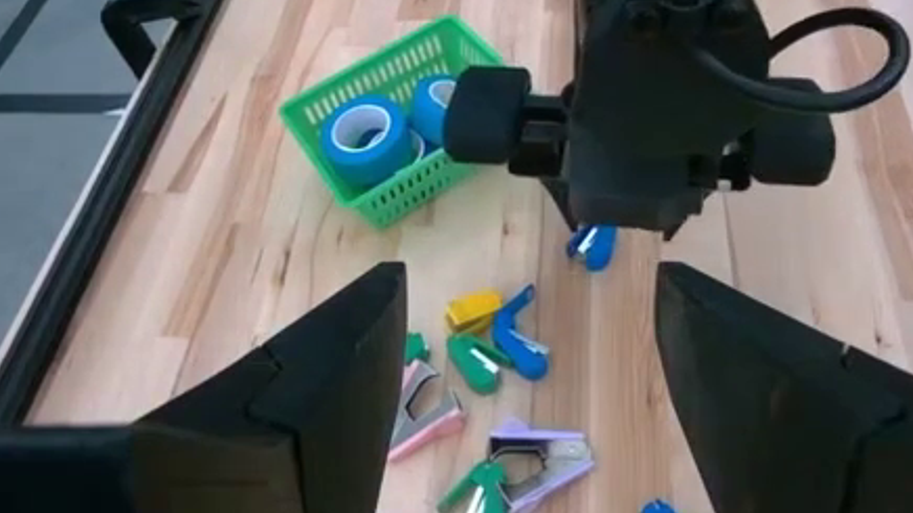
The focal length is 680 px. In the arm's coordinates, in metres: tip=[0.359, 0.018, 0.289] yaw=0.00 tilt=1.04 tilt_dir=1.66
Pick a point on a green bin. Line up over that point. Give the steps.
Green bin: at (348, 181)
Where the gripper would land: below the image
Error right in the image ≈ -0.137 m
Error up in the image ≈ 0.235 m
Image right, in the arm's axes = (cos(yaw), sin(yaw)) = (cos(0.00), sin(0.00)) = (1.000, 0.000)
Image up, in the arm's axes = (-sin(yaw), cos(yaw)) = (0.000, 1.000)
Move = error right × image right + error up × image up = -0.137 × (1.000, 0.000) + 0.235 × (0.000, 1.000) = (-0.137, 0.235) m
Goal = tip + move = (0.359, 0.018) + (-0.137, 0.235) = (0.222, 0.253) m
Distance to move = √((-0.137)² + 0.235²) = 0.272 m
Lined up before the move (within 0.02 m)? 0.272 ≥ 0.02, so no
